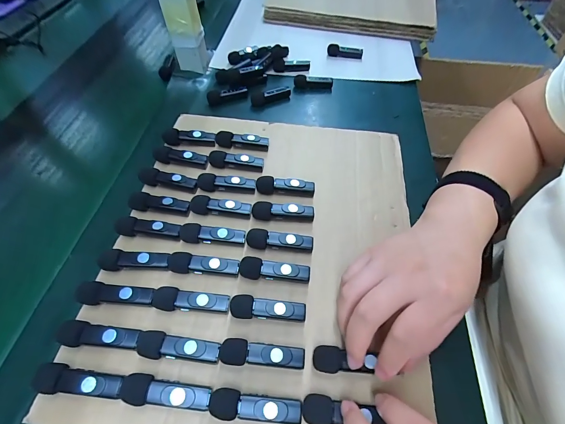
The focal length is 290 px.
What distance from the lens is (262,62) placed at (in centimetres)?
49.3

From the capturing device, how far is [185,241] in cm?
28.9

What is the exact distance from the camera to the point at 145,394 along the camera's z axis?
21.2 cm

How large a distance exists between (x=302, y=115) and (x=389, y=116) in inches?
5.30

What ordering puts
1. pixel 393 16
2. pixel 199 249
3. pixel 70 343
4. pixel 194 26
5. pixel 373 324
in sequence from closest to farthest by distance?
pixel 373 324
pixel 70 343
pixel 199 249
pixel 194 26
pixel 393 16

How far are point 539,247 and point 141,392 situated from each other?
0.999ft

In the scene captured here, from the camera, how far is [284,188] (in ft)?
1.07

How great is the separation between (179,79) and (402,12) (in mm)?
986

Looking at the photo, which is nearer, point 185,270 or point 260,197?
point 185,270

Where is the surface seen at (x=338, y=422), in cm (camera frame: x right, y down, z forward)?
(3.9, 14.7, 20.4)

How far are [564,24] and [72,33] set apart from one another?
248.6cm

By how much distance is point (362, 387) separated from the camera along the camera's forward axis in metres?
0.23

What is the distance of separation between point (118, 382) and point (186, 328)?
58 millimetres

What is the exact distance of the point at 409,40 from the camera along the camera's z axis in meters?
0.57

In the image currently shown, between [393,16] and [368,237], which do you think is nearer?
[368,237]

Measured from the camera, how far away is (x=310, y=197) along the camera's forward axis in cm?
32.8

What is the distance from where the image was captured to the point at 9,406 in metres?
0.23

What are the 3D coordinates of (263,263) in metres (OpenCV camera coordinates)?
(-0.018, 0.048, 0.272)

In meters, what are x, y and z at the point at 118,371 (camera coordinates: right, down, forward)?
(-0.129, 0.125, 0.230)

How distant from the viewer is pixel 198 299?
0.25 m

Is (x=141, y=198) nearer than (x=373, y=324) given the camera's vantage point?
No

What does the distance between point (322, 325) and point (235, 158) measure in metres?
0.20

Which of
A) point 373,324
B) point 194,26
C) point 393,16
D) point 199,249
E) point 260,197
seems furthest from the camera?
point 393,16
